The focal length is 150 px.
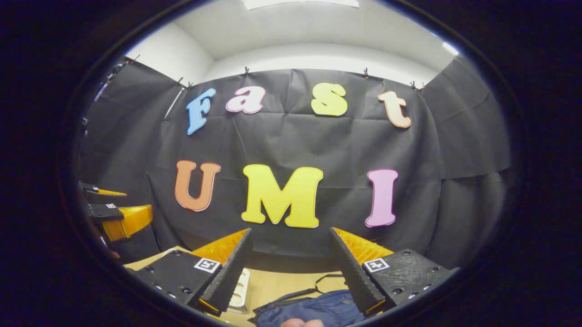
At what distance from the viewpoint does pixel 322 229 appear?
0.62 meters

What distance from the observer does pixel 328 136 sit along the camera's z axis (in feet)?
2.20

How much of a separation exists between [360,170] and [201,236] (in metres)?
0.88

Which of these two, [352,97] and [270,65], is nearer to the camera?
[352,97]

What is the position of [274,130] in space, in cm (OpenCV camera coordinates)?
(-6.7, -26.3, 69.7)

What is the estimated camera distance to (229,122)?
71.2 cm

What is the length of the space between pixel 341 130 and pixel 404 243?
784mm

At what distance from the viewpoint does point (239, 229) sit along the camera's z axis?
0.66 meters

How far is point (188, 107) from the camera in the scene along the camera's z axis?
77.3 centimetres

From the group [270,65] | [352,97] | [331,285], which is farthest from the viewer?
[270,65]

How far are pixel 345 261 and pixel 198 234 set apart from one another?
0.80 m

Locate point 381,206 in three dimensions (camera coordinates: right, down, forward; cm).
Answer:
(43.3, 15.0, 59.1)

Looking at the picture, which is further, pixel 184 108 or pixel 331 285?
pixel 184 108

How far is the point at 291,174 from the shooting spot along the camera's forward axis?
66.2 cm

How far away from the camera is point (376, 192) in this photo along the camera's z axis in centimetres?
60.3

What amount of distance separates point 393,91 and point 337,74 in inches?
15.90

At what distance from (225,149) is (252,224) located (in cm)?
43.8

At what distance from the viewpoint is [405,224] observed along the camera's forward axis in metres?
0.57

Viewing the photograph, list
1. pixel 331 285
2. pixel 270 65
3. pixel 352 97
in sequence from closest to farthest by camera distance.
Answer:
pixel 331 285
pixel 352 97
pixel 270 65

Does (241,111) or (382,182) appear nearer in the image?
(382,182)

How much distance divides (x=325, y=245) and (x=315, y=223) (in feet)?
0.45

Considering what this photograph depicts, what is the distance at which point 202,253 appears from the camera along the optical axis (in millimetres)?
85

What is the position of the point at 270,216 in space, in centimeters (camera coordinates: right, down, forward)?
(-7.8, 19.5, 65.0)
